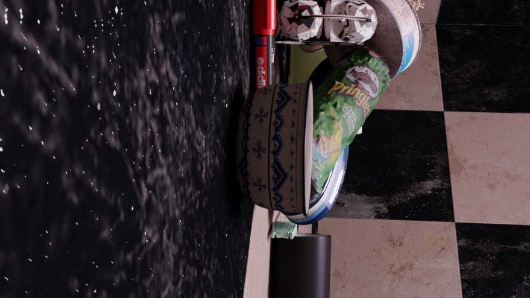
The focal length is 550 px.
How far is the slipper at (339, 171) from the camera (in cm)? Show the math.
Opposite edges: (326, 58), (299, 224)
Actual span parallel to the image plane ≈ 22.9 cm
Apparent span = √((326 - 299)² + (224 - 58)²) = 168 px
Distance = focal length × actual span / apparent span = 550 × 22.9 / 168 = 75.0 cm
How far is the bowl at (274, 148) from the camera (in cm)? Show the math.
Opposite edges: (276, 84), (272, 210)
Actual span parallel to the image plane ≈ 10.7 cm
Apparent span = √((276 - 272)² + (210 - 84)²) = 126 px
Distance = focal length × actual span / apparent span = 550 × 10.7 / 126 = 46.7 cm
